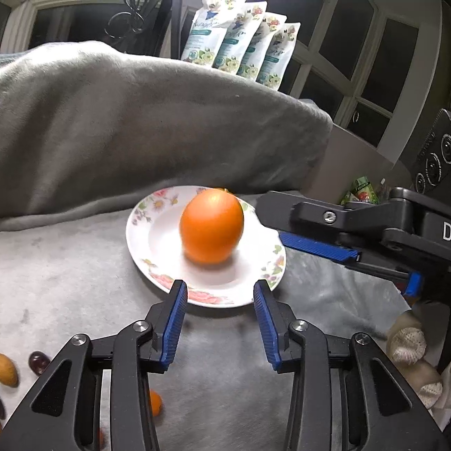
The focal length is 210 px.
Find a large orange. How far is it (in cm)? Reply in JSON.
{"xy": [212, 221], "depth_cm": 18.9}
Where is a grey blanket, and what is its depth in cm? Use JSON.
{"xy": [58, 135], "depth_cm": 16.2}
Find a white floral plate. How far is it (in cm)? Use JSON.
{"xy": [225, 285], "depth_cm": 21.2}
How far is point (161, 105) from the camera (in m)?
0.203
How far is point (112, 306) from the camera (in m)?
0.165
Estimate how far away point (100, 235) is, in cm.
21.9
